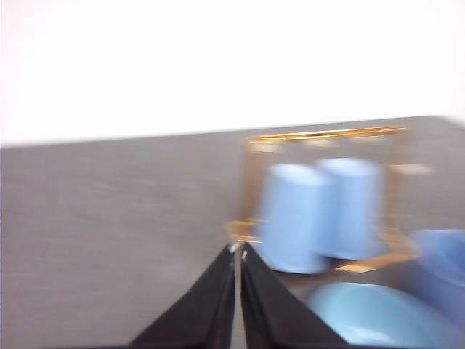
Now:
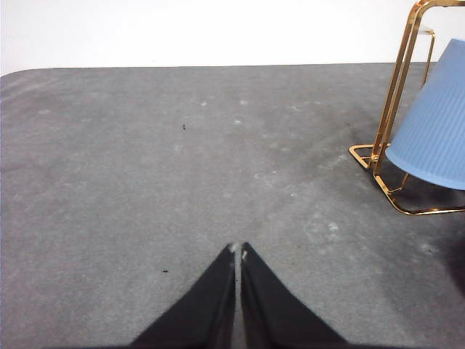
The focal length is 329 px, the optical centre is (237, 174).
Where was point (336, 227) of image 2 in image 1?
hidden
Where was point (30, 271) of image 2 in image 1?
out of view
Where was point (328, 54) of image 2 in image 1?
[222, 123]
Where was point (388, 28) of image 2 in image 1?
[268, 102]
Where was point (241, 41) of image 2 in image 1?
[143, 116]
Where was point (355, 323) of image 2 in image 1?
out of view
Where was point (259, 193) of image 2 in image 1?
[154, 284]
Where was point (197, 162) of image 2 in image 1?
[100, 257]
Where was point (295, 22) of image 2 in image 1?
[190, 100]
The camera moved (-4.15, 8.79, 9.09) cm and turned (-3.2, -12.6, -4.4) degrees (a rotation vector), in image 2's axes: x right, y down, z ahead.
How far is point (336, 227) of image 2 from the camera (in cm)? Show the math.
Same point in image 1: hidden, so can't triangulate
Depth by eye ≈ 29.9 cm
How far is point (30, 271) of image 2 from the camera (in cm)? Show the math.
Same point in image 1: out of view, so can't triangulate
Depth by eye ≈ 25.6 cm
